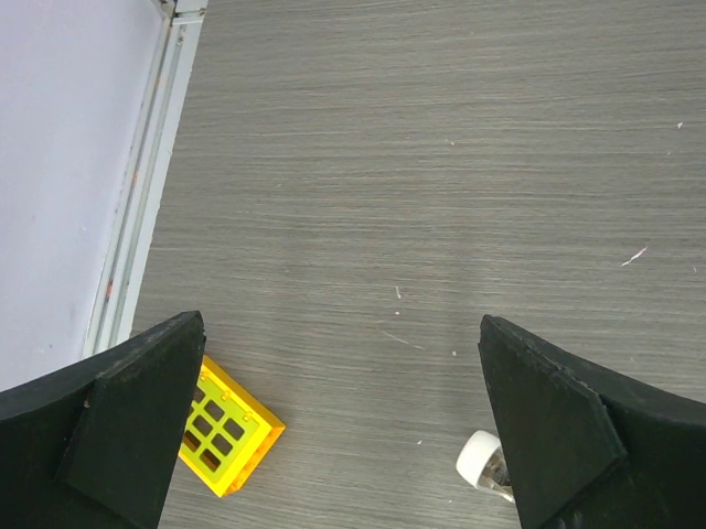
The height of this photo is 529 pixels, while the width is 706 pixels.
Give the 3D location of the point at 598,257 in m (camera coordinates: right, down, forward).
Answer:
(0.194, -0.006, 0.377)

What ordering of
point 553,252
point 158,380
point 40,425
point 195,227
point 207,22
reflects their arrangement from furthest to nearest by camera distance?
point 207,22 → point 195,227 → point 553,252 → point 158,380 → point 40,425

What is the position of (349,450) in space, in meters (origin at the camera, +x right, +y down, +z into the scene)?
(-0.003, 0.145, 0.370)

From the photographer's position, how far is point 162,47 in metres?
0.570

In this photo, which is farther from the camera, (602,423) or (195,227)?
(195,227)

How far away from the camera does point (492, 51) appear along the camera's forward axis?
1.475 ft

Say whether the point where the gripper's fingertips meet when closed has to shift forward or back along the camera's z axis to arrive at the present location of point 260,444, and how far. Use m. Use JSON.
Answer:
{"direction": "forward", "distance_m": 0.205}

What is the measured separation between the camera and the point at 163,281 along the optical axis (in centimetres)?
44.4

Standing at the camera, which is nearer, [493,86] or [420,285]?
[420,285]

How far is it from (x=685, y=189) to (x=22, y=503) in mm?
453

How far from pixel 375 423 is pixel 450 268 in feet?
0.457

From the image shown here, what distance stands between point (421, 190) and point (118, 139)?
1.167 feet

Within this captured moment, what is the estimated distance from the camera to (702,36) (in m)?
0.414

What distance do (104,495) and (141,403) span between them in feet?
0.066

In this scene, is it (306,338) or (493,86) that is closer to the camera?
(306,338)

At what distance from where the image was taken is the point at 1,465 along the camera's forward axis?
0.062 meters

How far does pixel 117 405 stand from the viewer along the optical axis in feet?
0.307

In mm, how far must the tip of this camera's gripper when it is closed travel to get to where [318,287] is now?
266

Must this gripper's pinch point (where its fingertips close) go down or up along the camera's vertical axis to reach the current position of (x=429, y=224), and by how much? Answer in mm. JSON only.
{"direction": "up", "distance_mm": 53}

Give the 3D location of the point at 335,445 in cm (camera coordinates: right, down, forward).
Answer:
(-1.4, 14.2, 37.2)

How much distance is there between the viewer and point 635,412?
0.071m

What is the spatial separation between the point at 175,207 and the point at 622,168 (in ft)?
1.327

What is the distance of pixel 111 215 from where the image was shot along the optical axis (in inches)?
20.65

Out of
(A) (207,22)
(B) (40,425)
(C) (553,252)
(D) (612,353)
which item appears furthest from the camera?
(A) (207,22)

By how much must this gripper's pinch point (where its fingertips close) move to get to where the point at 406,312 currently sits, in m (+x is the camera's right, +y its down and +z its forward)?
(0.048, 0.021, 0.244)

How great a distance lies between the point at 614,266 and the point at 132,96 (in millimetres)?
538

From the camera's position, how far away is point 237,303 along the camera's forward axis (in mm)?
424
